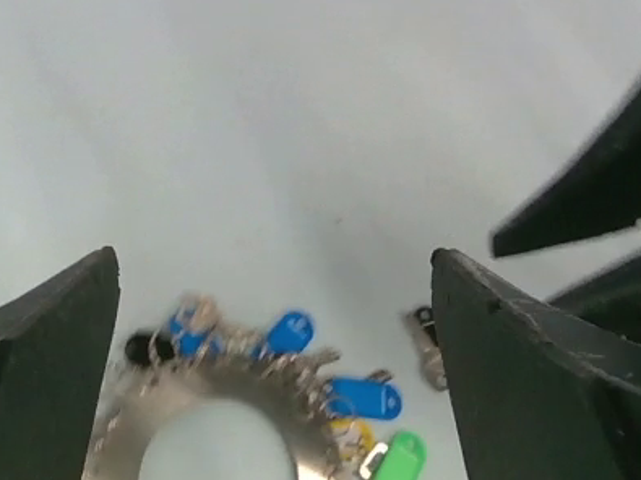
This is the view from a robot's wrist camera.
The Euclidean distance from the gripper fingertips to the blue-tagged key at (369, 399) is 251 millimeters.
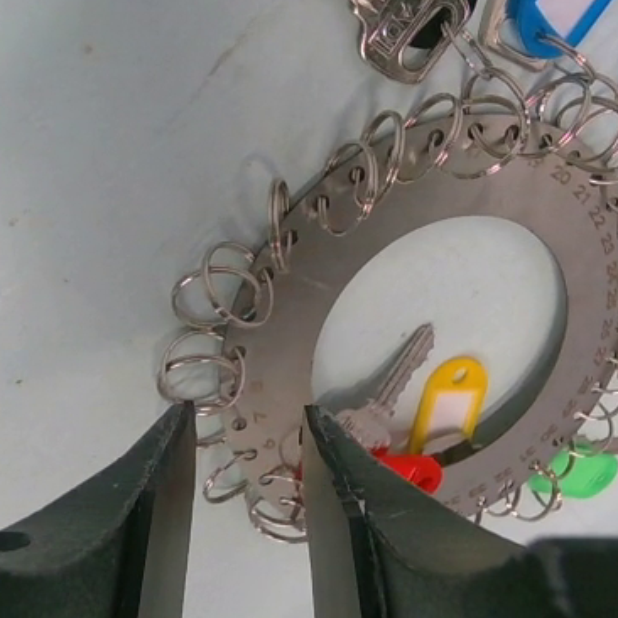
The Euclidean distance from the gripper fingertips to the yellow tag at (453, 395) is 93 millimeters.
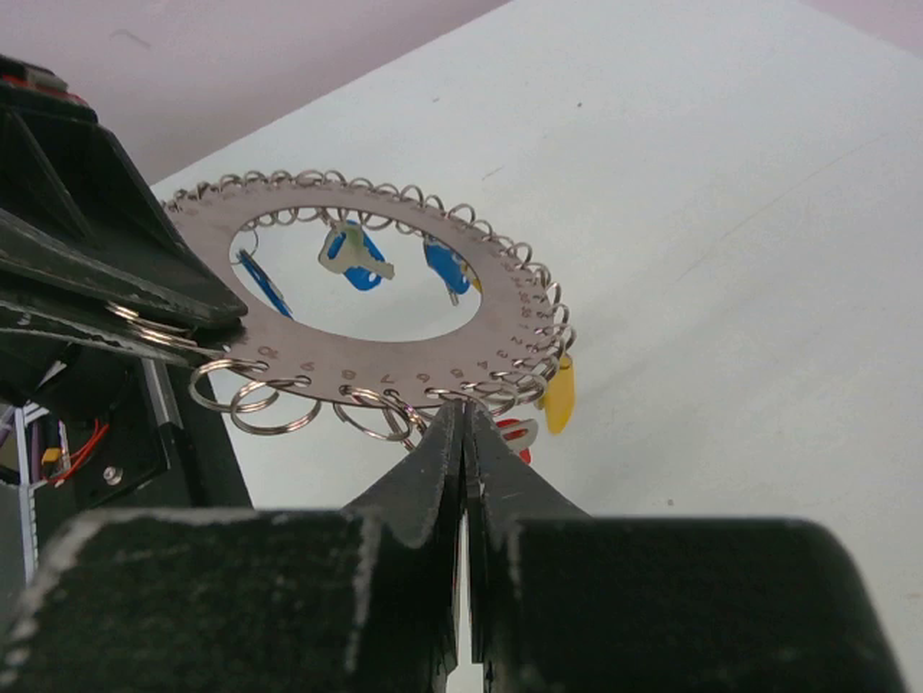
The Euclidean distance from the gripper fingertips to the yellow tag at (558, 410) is 265 millimeters.
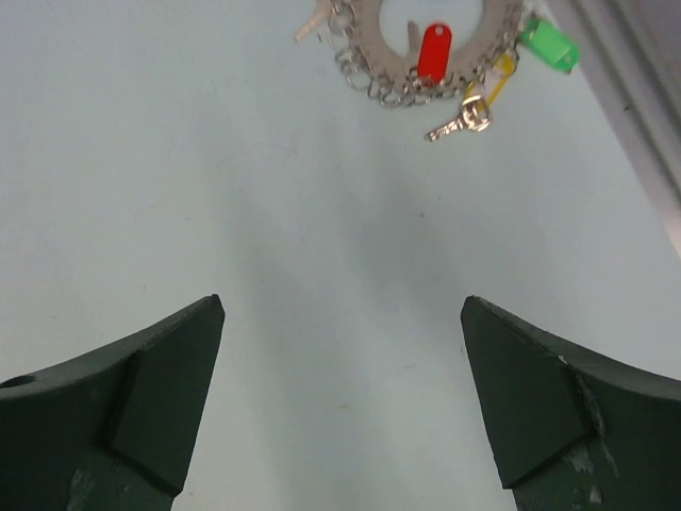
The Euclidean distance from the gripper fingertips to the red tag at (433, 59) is 273 millimeters.
